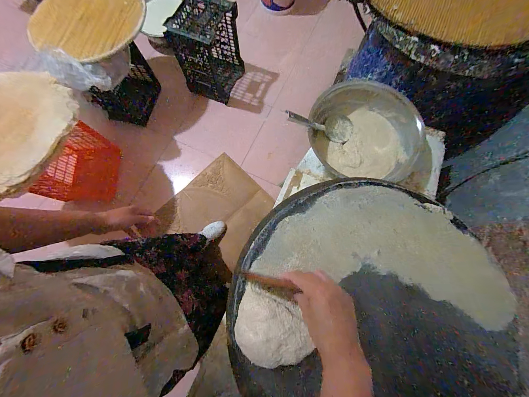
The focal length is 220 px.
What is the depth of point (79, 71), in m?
0.89
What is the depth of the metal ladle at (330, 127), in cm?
73.9
